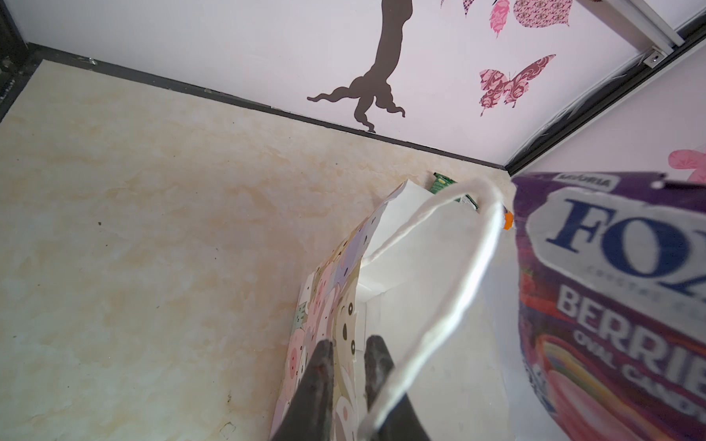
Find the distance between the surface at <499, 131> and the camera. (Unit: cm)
81.0 cm
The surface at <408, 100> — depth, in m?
0.644 m
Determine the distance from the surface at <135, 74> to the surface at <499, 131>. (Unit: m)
0.909 m
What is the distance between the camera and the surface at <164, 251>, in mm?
342 mm
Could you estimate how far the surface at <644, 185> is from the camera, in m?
0.088 m
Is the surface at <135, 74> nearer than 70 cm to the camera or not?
yes
